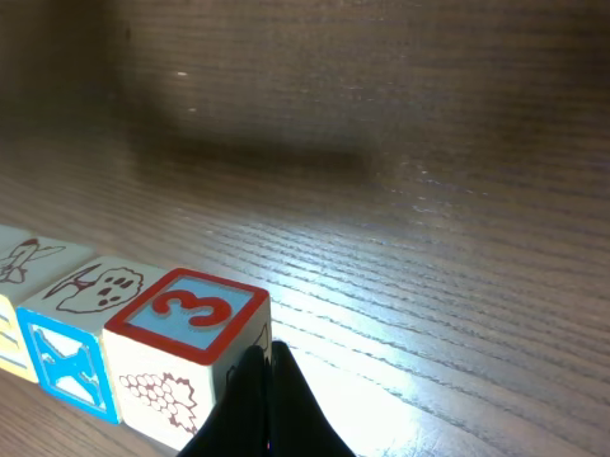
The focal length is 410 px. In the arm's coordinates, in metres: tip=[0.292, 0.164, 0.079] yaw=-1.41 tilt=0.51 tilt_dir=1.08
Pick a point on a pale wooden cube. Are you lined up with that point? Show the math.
Pale wooden cube: pixel (181, 334)
Where the gripper would land: (342, 284)
Error right in the image ≈ -0.015 m
Error up in the image ≈ 0.010 m (measured in the arm's xy plane; from this camera angle, the point appears below the landing spot)
Image right, in the arm's axes = (cos(yaw), sin(yaw)) = (cos(-1.41), sin(-1.41)) = (0.160, -0.987)
Image up, in the arm's axes = (-sin(yaw), cos(yaw)) = (0.987, 0.160)
Move = error right × image right + error up × image up = -0.015 × (0.160, -0.987) + 0.010 × (0.987, 0.160) = (0.007, 0.016) m
Goal = tip + move = (0.292, 0.164) + (0.007, 0.016) = (0.299, 0.180) m
Length of the move = √(0.007² + 0.016²) = 0.017 m
Lined up (within 0.02 m)? 0.017 < 0.02, so yes
